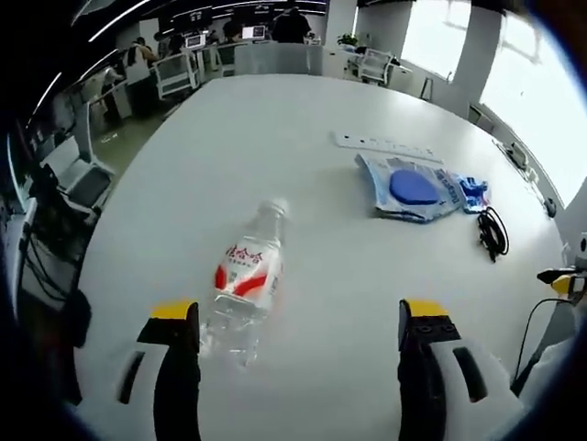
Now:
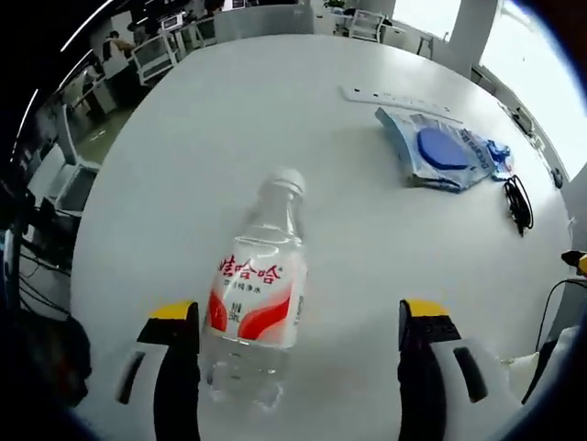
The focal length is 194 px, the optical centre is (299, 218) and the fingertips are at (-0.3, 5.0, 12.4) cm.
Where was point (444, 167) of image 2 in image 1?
[411, 202]
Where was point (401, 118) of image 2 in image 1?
[377, 162]
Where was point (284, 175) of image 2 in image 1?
[274, 201]
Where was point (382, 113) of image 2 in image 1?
[359, 158]
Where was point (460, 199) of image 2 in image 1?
[427, 229]
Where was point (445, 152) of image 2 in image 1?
[415, 189]
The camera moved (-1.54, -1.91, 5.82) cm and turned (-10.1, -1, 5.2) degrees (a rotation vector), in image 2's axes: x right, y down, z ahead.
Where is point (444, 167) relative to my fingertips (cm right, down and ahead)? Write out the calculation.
In image 1: (411, 202)
Lens distortion: too large to triangulate
Depth: about 19.3 cm
Right of the camera: about 18.8 cm
Down from the camera: about -6.6 cm
Offset = (right, down, depth) - fingertips = (18.8, -6.6, 19.3) - (-0.3, 5.0, 12.4) = (19.1, -11.6, 6.9) cm
Between the fingers? no
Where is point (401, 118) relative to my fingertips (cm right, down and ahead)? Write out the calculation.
In image 1: (377, 162)
Lens distortion: too large to triangulate
Depth: about 22.0 cm
Right of the camera: about 14.5 cm
Down from the camera: about -14.2 cm
Offset = (right, down, depth) - fingertips = (14.5, -14.2, 22.0) - (-0.3, 5.0, 12.4) = (14.8, -19.2, 9.6) cm
Between the fingers? no
